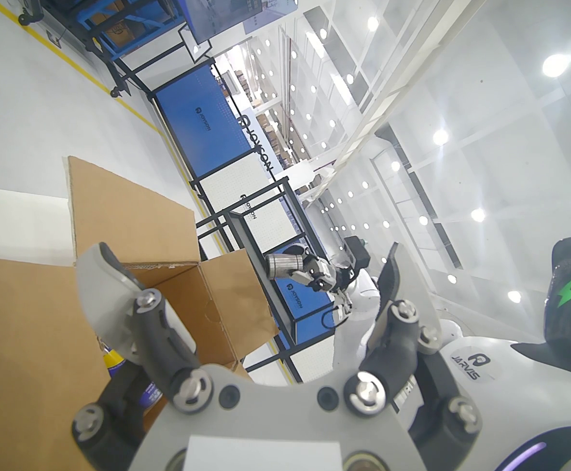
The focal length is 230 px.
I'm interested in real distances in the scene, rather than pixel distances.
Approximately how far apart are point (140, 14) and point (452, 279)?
7.81 metres

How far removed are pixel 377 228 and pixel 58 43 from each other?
7.32 meters

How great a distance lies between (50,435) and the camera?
120 millimetres

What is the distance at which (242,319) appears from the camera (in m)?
0.52

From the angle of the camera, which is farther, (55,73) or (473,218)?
(473,218)

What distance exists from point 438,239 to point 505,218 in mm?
1610

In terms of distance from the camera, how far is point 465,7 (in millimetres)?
3327

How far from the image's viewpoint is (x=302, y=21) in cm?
458.8

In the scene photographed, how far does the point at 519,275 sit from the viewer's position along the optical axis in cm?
455.0

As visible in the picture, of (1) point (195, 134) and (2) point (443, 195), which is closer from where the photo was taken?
(1) point (195, 134)

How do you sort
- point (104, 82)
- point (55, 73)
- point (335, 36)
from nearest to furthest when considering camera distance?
1. point (55, 73)
2. point (104, 82)
3. point (335, 36)

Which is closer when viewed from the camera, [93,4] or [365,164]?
[93,4]

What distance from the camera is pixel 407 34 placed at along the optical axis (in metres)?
3.97

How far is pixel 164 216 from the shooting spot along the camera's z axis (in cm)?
39.5

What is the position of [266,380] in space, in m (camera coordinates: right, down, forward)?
(-0.228, 1.716, 2.706)

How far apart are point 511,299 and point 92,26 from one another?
804.9 cm

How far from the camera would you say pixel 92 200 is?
0.808 feet

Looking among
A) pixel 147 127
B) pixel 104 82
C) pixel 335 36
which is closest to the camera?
pixel 104 82

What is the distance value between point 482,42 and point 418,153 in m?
2.25

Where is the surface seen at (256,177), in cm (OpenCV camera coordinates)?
(-40.8, -81.1, 324.7)

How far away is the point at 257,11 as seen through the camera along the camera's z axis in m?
2.36

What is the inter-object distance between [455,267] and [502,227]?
167.2 centimetres

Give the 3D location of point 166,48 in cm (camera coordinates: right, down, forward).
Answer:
(-147.0, -232.1, 269.1)
